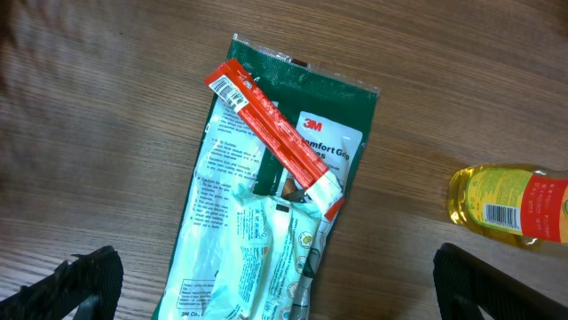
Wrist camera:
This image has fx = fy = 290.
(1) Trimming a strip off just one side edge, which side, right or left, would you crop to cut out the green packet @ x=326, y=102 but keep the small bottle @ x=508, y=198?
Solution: Left.
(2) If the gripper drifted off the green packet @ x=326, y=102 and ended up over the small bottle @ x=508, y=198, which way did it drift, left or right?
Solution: Right.
